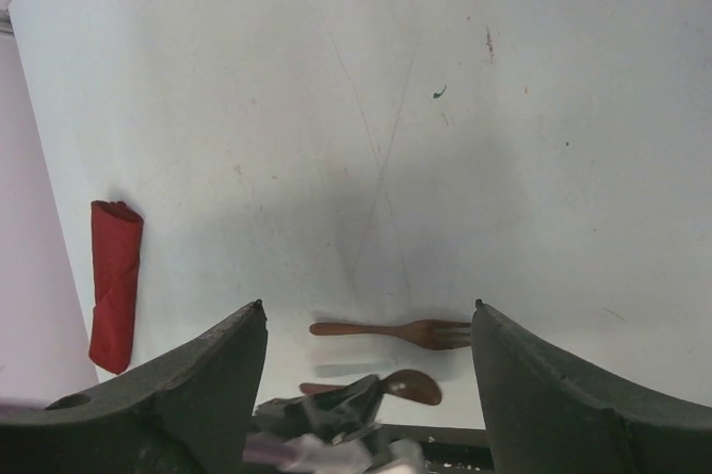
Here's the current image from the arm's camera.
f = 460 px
The distance from the fingertips to the brown fork at pixel (436, 334) is 0.215 m.
